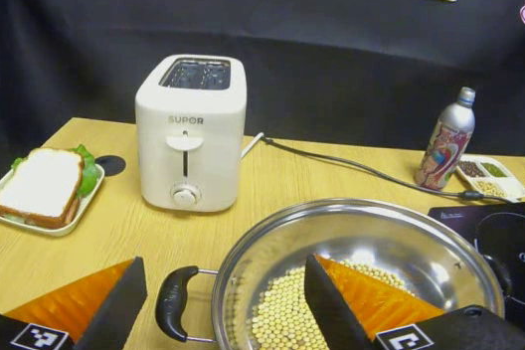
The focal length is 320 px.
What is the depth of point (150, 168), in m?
0.334
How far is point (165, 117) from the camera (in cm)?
30.3
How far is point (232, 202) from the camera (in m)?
0.376
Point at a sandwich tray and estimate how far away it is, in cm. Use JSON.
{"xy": [13, 221], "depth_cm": 28.0}
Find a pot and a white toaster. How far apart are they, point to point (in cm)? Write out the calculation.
Pot: pixel (371, 233), depth ≈ 29.6 cm
White toaster: pixel (190, 98), depth ≈ 31.7 cm
Gap across the image ≈ 24.6 cm
Depth gap = 31.7 - 29.6 = 2.1 cm
Straight-line distance = √(gap across the image² + depth gap²) = √(24.6² + 2.1²) = 24.7 cm
